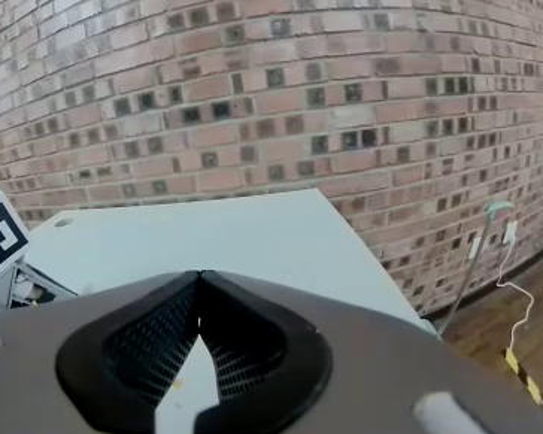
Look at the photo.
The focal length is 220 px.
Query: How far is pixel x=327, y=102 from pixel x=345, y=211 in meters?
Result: Around 0.306 m.
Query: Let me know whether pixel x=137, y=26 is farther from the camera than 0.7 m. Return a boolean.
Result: False
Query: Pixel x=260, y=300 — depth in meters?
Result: Around 0.088 m.
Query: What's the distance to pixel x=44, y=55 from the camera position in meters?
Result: Around 0.314 m.
